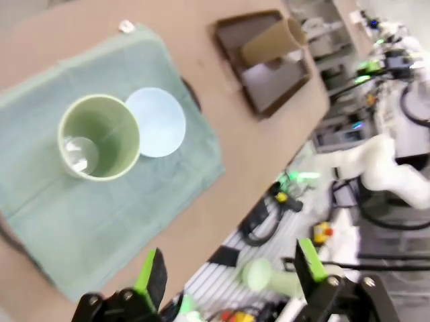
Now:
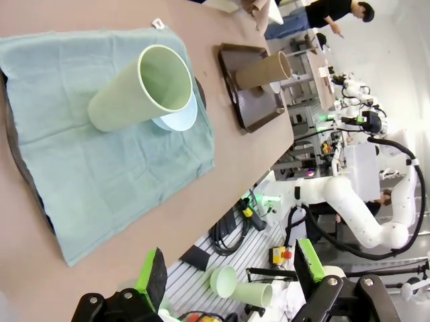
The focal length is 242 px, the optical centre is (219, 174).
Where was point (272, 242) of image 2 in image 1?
[315, 218]
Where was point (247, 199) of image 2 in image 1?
[278, 183]
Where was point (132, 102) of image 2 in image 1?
[76, 173]
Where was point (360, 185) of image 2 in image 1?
[409, 137]
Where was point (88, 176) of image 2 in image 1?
[77, 227]
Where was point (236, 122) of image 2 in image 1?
[248, 109]
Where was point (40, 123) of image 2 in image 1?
[18, 192]
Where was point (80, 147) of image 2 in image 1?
[63, 201]
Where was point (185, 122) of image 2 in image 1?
[171, 142]
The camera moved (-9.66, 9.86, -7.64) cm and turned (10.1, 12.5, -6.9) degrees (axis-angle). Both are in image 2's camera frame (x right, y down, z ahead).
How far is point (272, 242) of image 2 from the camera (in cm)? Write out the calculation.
Match in image 1: (315, 218)
Lens distortion: too large to triangulate
Depth by eye ~ 119.7 cm
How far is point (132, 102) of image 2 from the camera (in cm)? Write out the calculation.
Match in image 1: (76, 173)
Lens distortion: too large to triangulate
Depth by eye ~ 26.5 cm
